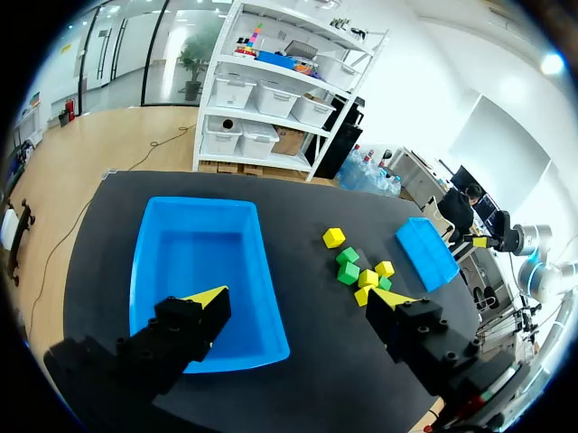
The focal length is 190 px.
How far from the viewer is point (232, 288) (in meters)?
0.26

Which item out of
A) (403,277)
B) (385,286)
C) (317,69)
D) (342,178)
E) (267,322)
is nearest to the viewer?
(267,322)

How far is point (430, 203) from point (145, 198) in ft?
6.73

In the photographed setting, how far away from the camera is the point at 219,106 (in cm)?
112.5

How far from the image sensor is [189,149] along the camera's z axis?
5.011 feet

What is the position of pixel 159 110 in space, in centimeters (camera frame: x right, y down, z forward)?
(-196.9, -156.8, 182.2)

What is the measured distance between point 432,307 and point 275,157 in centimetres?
178.9

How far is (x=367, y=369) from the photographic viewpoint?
9.36 inches

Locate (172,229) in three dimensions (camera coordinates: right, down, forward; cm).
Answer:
(-20.8, 1.5, 26.8)

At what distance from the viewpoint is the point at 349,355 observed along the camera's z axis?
0.817ft

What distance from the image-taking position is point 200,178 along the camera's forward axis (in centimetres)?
38.1

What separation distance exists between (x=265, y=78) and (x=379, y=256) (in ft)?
5.79

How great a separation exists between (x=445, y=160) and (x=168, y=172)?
3.78m

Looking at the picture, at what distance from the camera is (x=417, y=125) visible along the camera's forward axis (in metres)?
2.08

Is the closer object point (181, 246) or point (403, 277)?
point (181, 246)

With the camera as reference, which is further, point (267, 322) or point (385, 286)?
point (385, 286)

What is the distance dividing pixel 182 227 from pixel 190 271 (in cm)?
7.7

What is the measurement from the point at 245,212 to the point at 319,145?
1674 millimetres

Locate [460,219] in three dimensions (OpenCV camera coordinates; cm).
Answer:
(148.8, -0.9, 127.6)

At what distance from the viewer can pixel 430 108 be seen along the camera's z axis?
1.88 m

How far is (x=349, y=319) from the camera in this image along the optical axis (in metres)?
0.30

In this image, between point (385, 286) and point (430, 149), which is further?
point (430, 149)

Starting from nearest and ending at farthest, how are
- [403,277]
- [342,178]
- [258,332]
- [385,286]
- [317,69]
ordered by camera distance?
1. [258,332]
2. [385,286]
3. [403,277]
4. [317,69]
5. [342,178]
